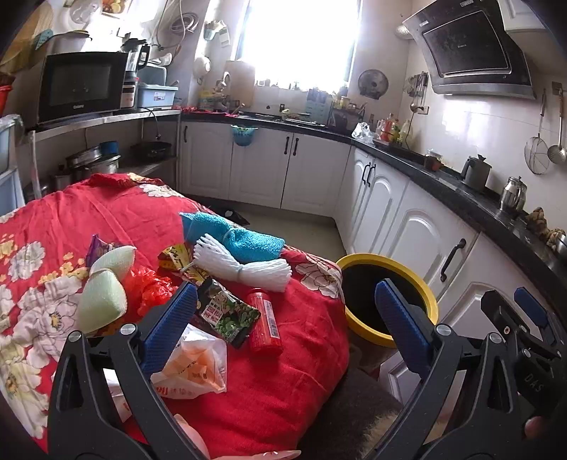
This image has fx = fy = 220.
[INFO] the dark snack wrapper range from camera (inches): 8.7
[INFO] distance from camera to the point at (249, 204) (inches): 66.4
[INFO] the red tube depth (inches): 8.6
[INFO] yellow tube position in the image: yellow tube not found
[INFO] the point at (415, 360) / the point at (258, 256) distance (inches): 10.7
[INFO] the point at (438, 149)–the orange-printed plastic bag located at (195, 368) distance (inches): 65.9
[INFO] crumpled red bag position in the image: (149, 288)
